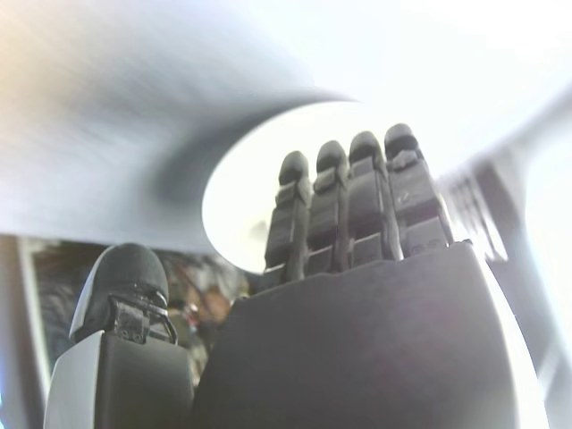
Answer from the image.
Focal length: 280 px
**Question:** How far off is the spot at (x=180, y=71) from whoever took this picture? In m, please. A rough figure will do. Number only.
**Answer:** 0.12

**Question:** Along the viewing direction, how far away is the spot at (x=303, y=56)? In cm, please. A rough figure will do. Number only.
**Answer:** 14

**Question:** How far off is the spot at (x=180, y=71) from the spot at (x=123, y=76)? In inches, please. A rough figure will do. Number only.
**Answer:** 1

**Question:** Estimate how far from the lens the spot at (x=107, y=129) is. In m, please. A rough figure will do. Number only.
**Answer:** 0.15

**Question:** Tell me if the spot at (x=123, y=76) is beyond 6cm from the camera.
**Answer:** Yes.

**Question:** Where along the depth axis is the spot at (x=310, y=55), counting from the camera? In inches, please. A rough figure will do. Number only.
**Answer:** 5

